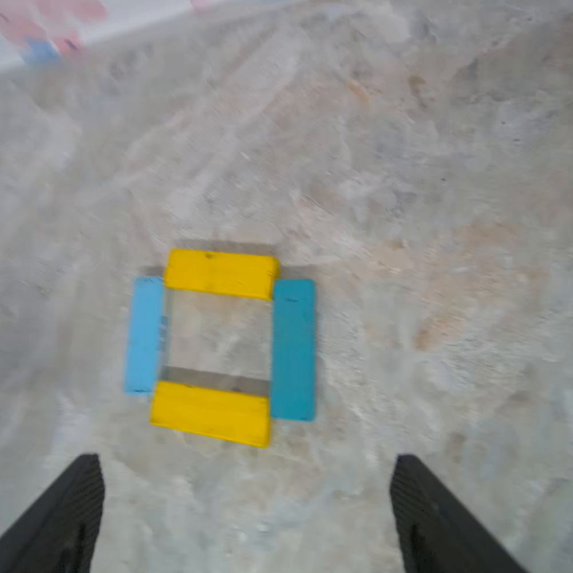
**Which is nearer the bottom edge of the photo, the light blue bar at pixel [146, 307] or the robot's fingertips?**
The robot's fingertips

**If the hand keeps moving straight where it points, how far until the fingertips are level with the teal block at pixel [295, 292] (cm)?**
Around 17.4 cm

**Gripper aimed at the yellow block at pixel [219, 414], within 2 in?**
No

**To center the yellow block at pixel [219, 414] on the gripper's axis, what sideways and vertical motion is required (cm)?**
Left 2.5 cm, down 12.7 cm

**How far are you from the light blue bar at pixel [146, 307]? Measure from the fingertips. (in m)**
Around 0.234 m

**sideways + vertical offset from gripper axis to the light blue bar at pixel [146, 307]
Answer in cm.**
Left 8.7 cm, down 8.6 cm

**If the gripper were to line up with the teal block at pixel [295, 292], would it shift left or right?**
Right

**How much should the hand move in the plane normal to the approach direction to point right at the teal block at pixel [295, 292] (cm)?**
Right 2.9 cm, down 5.7 cm

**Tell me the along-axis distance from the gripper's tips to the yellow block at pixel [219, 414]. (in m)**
Around 0.135 m

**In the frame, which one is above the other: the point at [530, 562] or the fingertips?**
The fingertips

